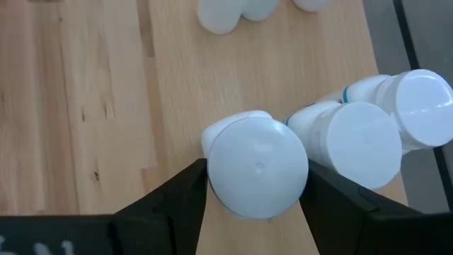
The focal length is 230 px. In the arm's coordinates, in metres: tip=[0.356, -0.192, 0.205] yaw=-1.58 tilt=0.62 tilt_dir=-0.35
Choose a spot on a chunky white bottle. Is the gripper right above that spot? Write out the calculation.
Chunky white bottle: pixel (219, 13)
Spot straight below the gripper: (251, 168)
Gap right in the image ≈ -0.009 m
Gap up in the image ≈ 0.111 m
Image right, in the arm's axes = (cos(yaw), sin(yaw)) = (cos(-1.58), sin(-1.58)) = (-0.009, -1.000)
Image up, in the arm's axes = (-sin(yaw), cos(yaw)) = (1.000, -0.009)
Move = gap right × image right + gap up × image up = -0.009 × (-0.009, -1.000) + 0.111 × (1.000, -0.009) = (0.111, 0.008) m
New position = tip + move = (0.356, -0.192) + (0.111, 0.008) = (0.467, -0.184) m
Distance to move = √(0.111² + 0.008²) = 0.111 m
Lined up (within 0.02 m)? 0.111 ≥ 0.02, so no
